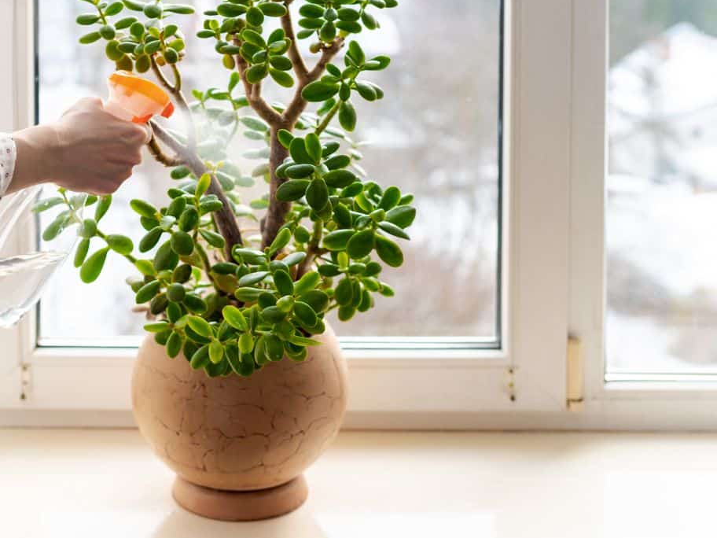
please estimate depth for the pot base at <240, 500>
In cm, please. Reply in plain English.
It's 133 centimetres away.

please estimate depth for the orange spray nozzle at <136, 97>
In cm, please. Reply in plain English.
It's 119 centimetres away.

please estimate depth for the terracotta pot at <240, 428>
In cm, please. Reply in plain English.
It's 127 centimetres away.

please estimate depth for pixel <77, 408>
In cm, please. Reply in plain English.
It's 155 centimetres away.

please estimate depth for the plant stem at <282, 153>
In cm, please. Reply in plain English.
It's 132 centimetres away.

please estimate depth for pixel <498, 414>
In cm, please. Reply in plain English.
It's 156 centimetres away.

